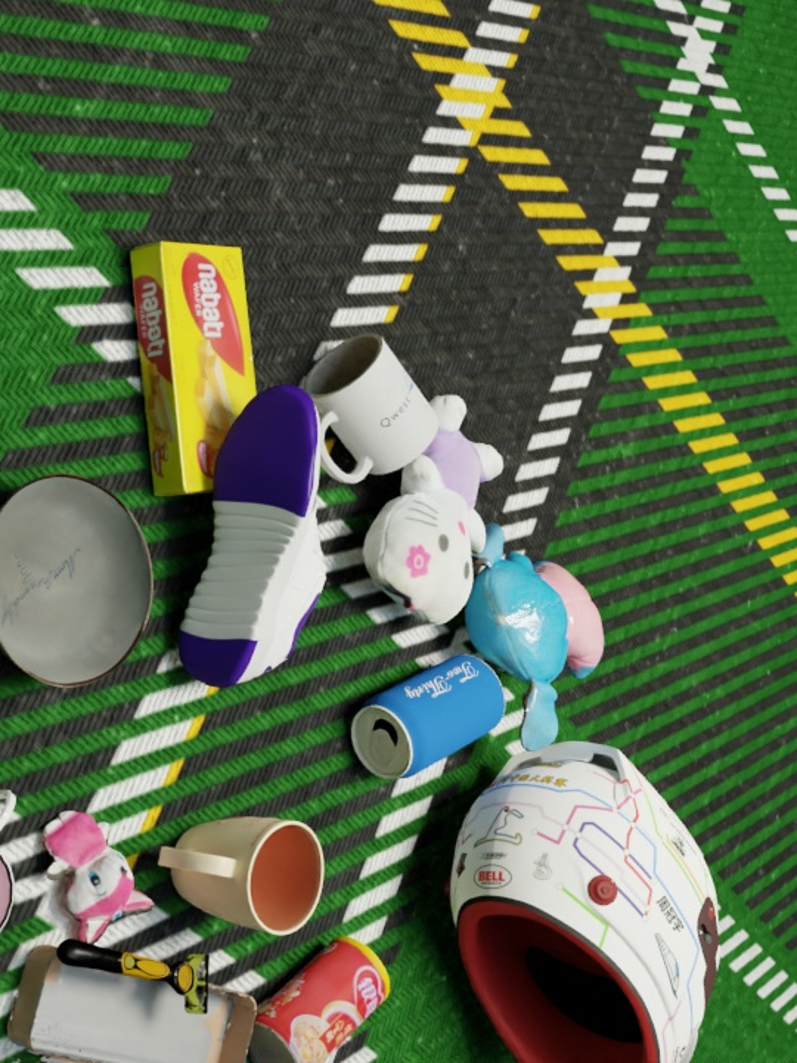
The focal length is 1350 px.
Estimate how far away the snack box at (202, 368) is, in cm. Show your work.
Edges: (181, 241), (205, 492)
Physical span ≈ 20.5 cm
Apparent span = √((205 - 181)² + (492 - 241)²) = 252 px
Distance from the camera = focal length × physical span / apparent span = 1350 × 20.5 / 252 = 109.8 cm
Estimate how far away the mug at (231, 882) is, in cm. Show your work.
Edges: (157, 863), (325, 863)
Physical span ≈ 13.0 cm
Apparent span = 325 - 157 = 168 px
Distance from the camera = focal length × physical span / apparent span = 1350 × 13.0 / 168 = 104.5 cm
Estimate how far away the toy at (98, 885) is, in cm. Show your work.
Edges: (54, 818), (114, 919)
Physical span ≈ 8.7 cm
Apparent span = √((114 - 54)² + (919 - 818)²) = 117 px
Distance from the camera = focal length × physical span / apparent span = 1350 × 8.7 / 117 = 100.4 cm
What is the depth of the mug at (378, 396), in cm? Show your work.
Edges: (331, 348), (412, 460)
Physical span ≈ 12.4 cm
Apparent span = √((412 - 331)² + (460 - 348)²) = 138 px
Distance from the camera = focal length × physical span / apparent span = 1350 × 12.4 / 138 = 121.3 cm
